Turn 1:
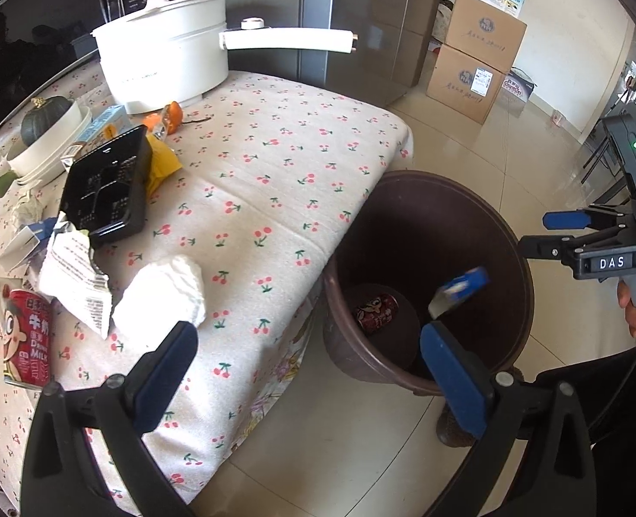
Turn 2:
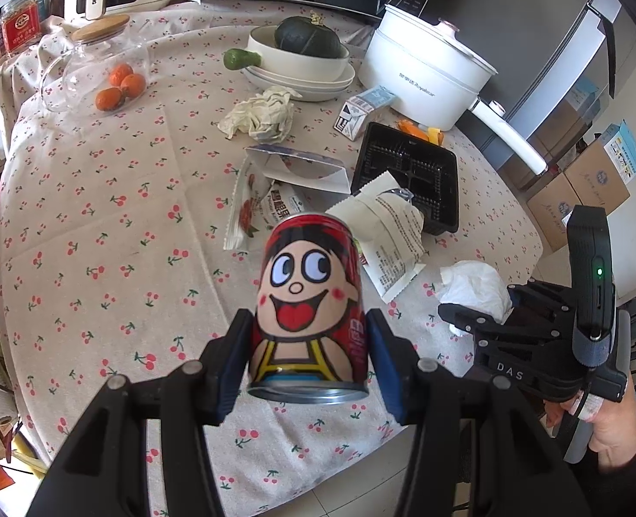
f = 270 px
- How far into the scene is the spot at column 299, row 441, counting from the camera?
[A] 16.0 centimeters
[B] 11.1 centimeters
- A
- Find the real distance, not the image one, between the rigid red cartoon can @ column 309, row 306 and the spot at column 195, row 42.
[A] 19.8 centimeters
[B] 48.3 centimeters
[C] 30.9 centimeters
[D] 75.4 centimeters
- B
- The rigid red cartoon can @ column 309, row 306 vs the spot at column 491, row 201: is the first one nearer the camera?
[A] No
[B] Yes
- B
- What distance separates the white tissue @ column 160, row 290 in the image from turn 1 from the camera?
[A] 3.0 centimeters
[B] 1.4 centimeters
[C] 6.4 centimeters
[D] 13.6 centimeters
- D
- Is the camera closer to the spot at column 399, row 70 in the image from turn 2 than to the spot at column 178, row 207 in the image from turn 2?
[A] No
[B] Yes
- A
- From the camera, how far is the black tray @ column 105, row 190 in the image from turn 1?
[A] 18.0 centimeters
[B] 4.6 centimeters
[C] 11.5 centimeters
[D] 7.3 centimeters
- A
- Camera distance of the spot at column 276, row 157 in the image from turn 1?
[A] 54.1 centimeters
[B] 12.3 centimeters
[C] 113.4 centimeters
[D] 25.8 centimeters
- D
